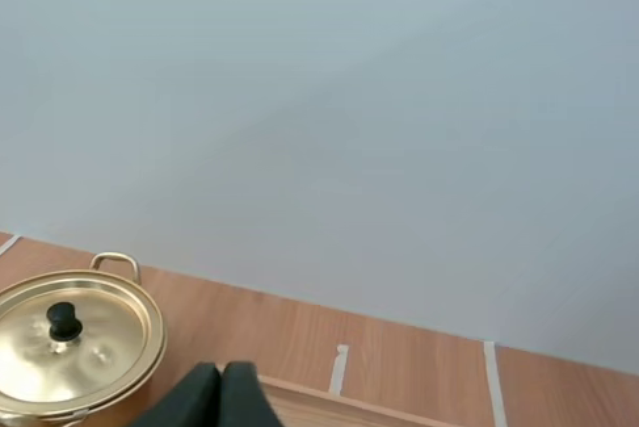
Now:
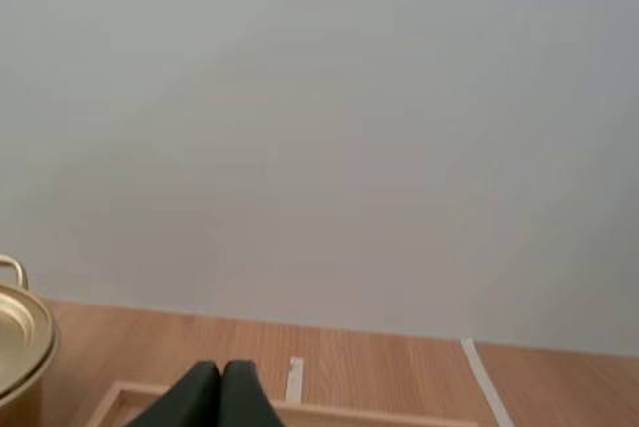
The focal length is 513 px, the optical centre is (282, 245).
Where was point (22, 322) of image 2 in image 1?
[141, 317]
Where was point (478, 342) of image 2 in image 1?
[498, 345]
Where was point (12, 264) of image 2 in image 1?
[129, 260]
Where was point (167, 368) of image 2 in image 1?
[241, 344]
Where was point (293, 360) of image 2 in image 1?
[340, 346]
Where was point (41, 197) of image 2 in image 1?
[147, 191]
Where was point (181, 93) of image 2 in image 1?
[268, 126]
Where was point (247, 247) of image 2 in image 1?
[312, 249]
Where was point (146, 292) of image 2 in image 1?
[227, 271]
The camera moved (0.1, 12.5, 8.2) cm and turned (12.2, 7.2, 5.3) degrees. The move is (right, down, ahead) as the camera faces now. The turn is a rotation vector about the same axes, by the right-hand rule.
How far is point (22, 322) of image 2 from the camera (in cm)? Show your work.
Match in image 1: (141, 317)
Lens distortion: small
Without the rotation = (141, 317) rotated by (-12.2, -7.2, -5.3) degrees = (71, 457)
Parallax in y = 457 - 322 = 135 px
Pixels from centre = 457 - 245 = 212 px
Depth = (focal length * move down - pixels from centre * move ahead) / parallax = (513 * 12.5 - 212 * 8.2) / 135 = (6412.5 - 1738.4) / 135 = 4674.1 / 135 = 34.6 cm
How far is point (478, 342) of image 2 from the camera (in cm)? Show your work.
Match in image 1: (498, 345)
Lens distortion: small
Without the rotation = (498, 345) rotated by (-12.2, -7.2, -5.3) degrees = (449, 439)
Parallax in y = 439 - 342 = 97 px
Pixels from centre = 439 - 245 = 194 px
Depth = (focal length * move down - pixels from centre * move ahead) / parallax = (513 * 12.5 - 194 * 8.2) / 97 = (6412.5 - 1590.8) / 97 = 4821.7 / 97 = 49.7 cm
